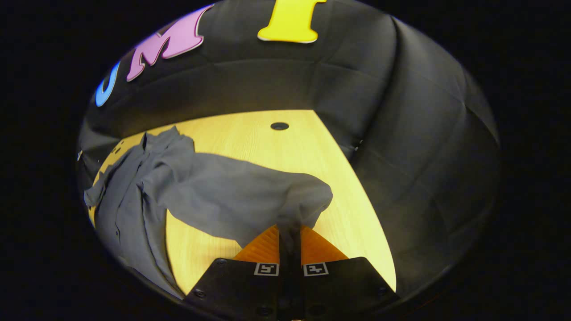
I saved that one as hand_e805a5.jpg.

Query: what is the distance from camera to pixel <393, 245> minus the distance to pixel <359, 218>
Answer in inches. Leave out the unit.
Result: 7
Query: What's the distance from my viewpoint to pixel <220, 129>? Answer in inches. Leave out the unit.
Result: 15
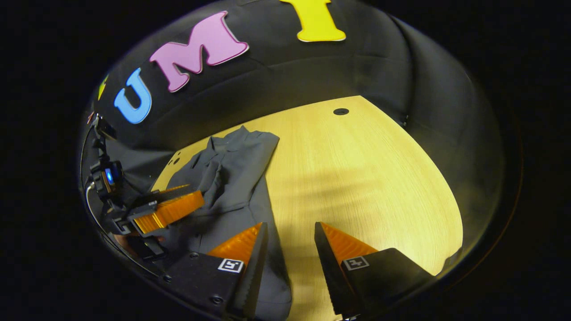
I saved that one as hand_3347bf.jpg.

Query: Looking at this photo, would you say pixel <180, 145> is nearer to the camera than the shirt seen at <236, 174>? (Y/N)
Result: N
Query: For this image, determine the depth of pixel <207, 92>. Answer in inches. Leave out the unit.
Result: 17
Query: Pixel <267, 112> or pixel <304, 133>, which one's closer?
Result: pixel <304, 133>
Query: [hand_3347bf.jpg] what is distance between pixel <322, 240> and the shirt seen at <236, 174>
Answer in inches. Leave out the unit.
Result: 10
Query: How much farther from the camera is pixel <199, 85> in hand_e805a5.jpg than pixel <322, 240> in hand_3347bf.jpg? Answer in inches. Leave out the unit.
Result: 9
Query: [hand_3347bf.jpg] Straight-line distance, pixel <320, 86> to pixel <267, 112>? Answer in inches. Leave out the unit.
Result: 10
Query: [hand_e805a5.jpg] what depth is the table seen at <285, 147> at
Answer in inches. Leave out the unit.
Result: 12
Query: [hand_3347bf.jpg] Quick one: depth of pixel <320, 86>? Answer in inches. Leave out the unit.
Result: 18
